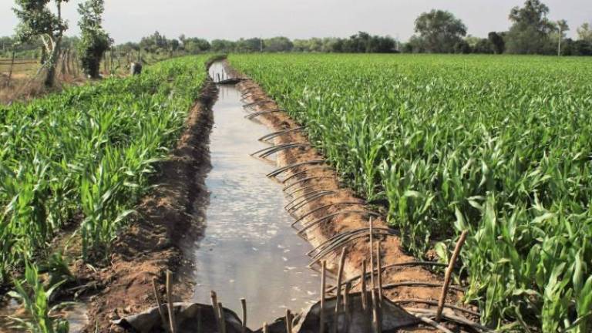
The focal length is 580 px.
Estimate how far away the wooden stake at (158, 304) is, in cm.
302.6
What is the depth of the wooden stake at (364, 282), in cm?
315.0
